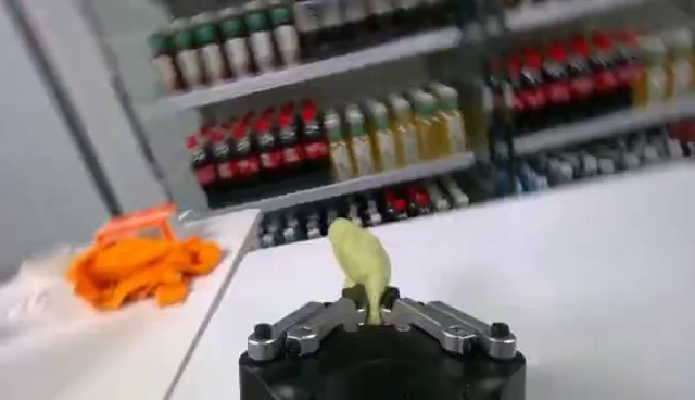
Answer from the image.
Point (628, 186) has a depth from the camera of 23.1 inches.
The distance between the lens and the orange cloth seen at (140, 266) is 25.0 inches.
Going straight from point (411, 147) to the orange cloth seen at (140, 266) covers 31.2 inches.
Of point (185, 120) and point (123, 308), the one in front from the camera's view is point (123, 308).
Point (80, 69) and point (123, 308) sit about 53.2 inches from each other.
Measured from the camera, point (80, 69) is 57.7 inches away.
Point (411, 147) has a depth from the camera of 43.7 inches.
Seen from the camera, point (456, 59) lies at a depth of 42.3 inches.
